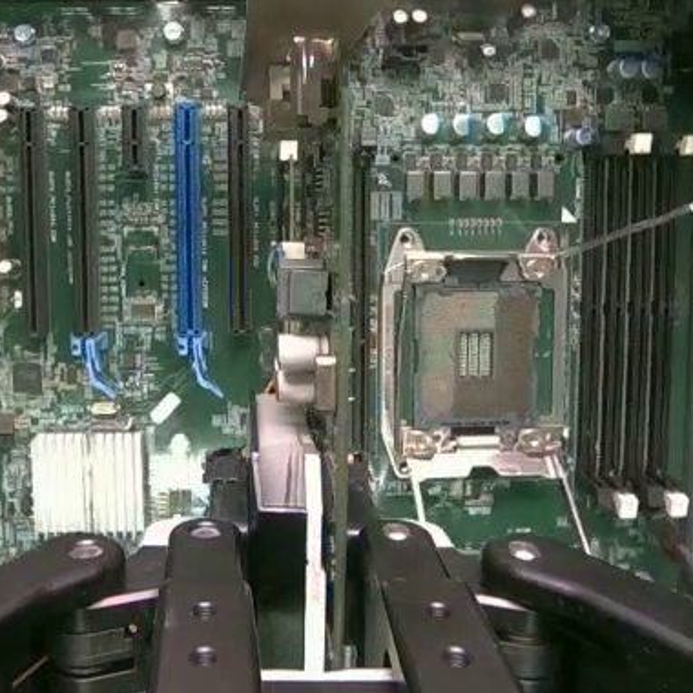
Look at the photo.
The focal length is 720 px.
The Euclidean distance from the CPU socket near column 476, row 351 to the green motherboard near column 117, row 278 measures 0.158 m.
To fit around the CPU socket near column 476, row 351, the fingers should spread 0.081 m.
